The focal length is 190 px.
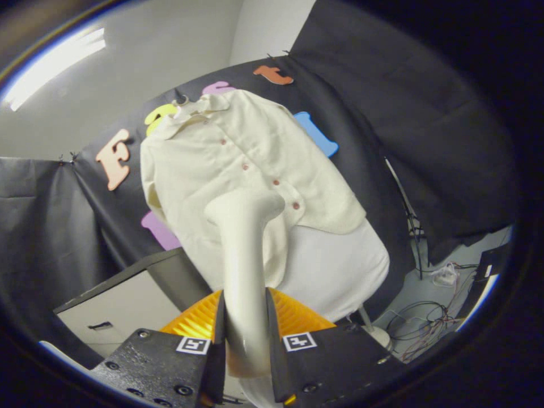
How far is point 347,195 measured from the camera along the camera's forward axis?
397mm

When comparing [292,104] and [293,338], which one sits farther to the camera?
[292,104]

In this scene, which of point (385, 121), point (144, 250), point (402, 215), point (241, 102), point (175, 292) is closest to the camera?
point (175, 292)

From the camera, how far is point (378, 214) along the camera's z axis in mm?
809

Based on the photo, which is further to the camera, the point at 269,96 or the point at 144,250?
the point at 269,96

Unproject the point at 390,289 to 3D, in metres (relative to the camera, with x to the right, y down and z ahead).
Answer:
(0.730, 0.561, 0.824)

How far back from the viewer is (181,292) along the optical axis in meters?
0.256

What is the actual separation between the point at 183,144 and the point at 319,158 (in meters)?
0.350

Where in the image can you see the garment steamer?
(243,249)

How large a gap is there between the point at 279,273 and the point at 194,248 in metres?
0.191

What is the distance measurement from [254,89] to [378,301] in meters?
1.576

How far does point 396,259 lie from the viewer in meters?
0.837

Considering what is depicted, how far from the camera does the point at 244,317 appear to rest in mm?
100

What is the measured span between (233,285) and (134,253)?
0.835m

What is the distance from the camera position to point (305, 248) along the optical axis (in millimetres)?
378

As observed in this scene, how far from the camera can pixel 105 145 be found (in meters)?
0.695

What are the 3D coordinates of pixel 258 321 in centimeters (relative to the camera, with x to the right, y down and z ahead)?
(-0.6, 9.0, 10.0)

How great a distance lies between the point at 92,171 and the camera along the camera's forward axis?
2.171 ft
